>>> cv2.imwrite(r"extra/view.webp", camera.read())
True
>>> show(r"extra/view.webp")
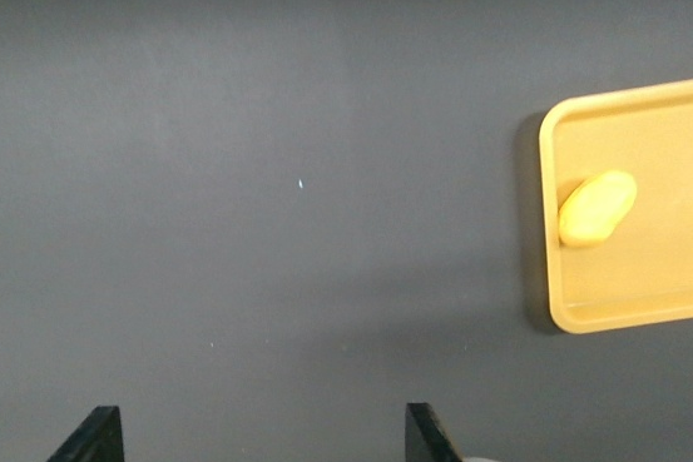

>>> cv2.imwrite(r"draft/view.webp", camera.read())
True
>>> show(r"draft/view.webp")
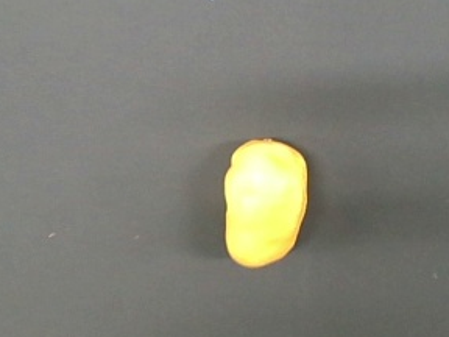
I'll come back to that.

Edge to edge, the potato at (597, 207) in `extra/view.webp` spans 57 mm.
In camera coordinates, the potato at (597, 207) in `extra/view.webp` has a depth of 500 mm.
